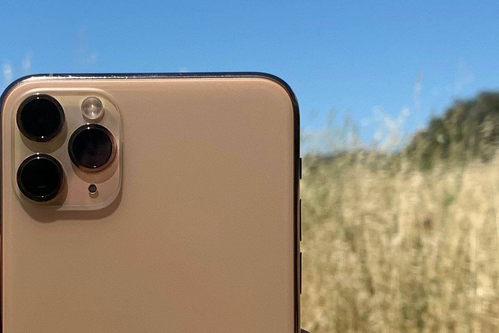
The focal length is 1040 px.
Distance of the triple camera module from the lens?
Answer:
27.0cm
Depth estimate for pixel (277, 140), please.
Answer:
26.6cm
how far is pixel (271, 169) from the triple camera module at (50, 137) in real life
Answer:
5.8cm
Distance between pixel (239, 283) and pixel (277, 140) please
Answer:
3.8cm
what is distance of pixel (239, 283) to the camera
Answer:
26.6cm
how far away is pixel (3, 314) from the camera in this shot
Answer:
26.7cm
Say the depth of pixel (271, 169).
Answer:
26.6cm
